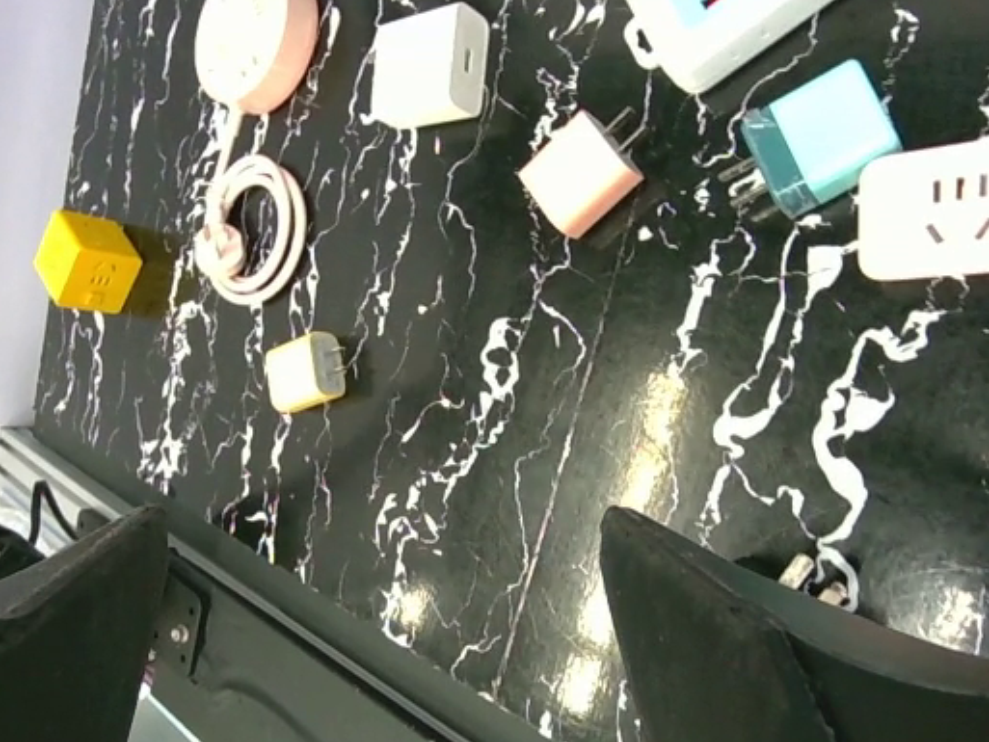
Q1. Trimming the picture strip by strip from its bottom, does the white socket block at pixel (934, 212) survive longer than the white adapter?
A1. no

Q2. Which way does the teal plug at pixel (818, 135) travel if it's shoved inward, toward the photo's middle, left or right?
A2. left

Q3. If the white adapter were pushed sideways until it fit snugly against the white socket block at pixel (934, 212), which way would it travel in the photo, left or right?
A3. right

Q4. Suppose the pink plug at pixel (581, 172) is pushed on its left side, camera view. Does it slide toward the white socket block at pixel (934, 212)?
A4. yes

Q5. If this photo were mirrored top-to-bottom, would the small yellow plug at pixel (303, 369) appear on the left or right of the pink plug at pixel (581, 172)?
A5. left

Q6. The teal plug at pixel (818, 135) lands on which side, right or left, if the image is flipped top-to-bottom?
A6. right

